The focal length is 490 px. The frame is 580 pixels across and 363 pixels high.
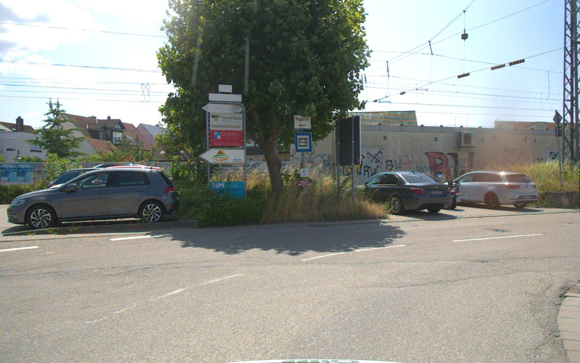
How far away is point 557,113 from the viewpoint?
19853mm

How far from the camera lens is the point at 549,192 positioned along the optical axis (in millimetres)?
20031

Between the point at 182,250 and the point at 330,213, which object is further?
the point at 330,213

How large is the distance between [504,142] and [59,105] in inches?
1691

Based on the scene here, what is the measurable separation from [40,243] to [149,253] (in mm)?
2878

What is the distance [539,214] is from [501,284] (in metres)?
11.3

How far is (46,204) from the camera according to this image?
464 inches

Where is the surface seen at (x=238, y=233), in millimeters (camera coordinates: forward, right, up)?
(11994, -1389, -1277)

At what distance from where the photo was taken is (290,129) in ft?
50.8

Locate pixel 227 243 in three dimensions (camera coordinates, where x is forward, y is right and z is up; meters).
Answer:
(10.54, -1.45, -1.33)

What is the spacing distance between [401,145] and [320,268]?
17.2 m

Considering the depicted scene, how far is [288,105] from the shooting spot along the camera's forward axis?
1407 cm

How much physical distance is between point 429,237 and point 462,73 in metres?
19.3

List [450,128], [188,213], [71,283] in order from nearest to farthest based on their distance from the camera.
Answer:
[71,283], [188,213], [450,128]

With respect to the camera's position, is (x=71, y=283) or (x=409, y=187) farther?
(x=409, y=187)

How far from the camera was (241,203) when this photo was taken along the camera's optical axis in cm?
1415

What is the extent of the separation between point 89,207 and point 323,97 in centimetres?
707

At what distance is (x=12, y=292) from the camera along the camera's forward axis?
6.37m

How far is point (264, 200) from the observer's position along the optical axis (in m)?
14.3

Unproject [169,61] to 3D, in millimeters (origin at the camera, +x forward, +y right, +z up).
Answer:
(15021, -3842, 3430)

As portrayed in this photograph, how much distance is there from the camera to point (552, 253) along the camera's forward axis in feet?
31.9

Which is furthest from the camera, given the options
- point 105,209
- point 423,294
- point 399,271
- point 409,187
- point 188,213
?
point 409,187
